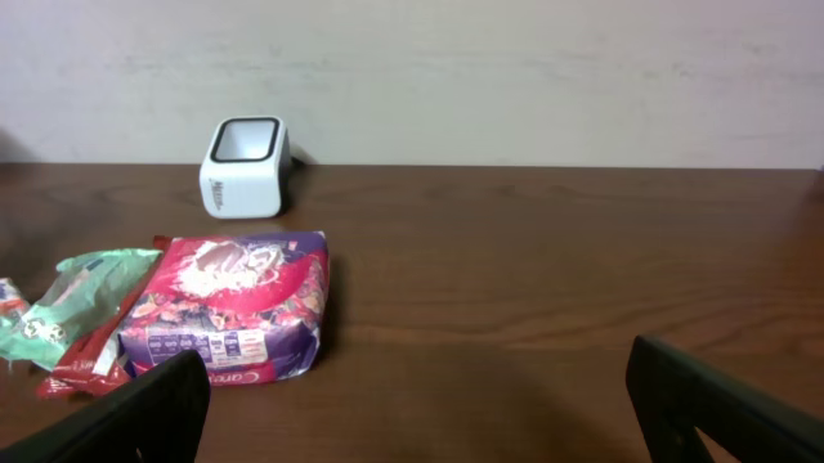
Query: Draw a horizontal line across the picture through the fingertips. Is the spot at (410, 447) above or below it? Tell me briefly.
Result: The spot at (410, 447) appears below the fingertips in the picture.
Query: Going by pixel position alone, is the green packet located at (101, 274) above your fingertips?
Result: Yes.
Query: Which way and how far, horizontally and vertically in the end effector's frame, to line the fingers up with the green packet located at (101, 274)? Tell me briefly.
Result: Shift 24.7 centimetres to the left and 9.9 centimetres down.
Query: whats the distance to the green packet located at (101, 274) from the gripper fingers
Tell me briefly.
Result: I estimate 34.1 centimetres.
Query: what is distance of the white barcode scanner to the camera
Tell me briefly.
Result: The camera is 46.1 centimetres from the white barcode scanner.
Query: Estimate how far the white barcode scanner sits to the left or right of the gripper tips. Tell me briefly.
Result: Looks like 18.3 centimetres to the left.
